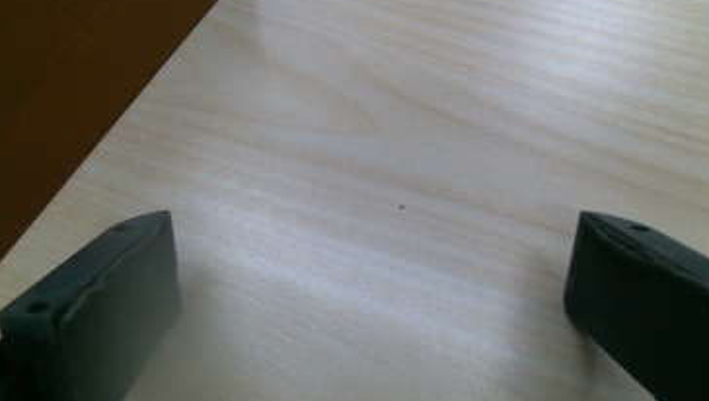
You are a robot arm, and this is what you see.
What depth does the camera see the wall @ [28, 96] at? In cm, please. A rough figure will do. 10 cm
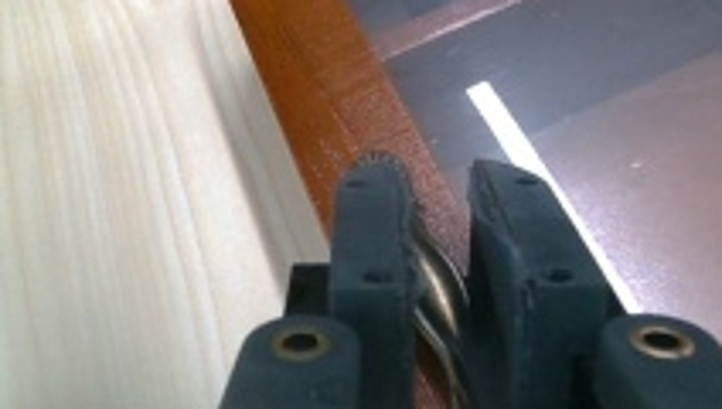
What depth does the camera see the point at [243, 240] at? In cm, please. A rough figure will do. 20 cm
